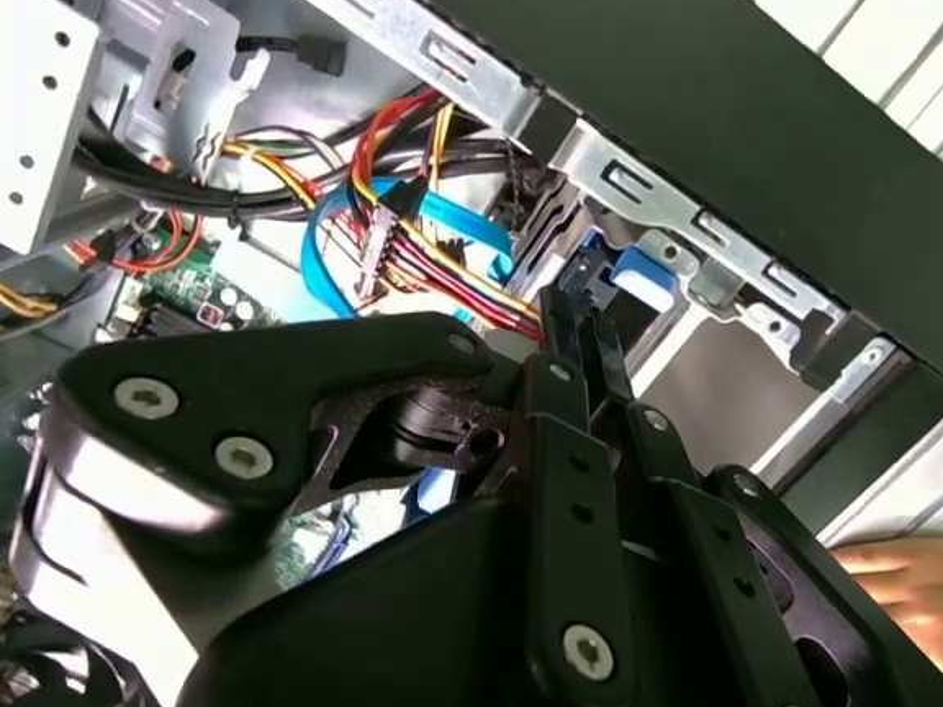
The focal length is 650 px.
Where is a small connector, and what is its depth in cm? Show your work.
Position in the image: (321, 53)
Endpoints: (297, 48), (346, 61)
Apparent size = √((346 − 297)² + (61 − 48)²) = 51 px
Physical size ≈ 2.1 cm
Depth = focal length × physical size / apparent size = 650 × 2.1 / 51 = 26.8 cm
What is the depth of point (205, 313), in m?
0.315
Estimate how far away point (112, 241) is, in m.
0.271
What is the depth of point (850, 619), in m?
0.098
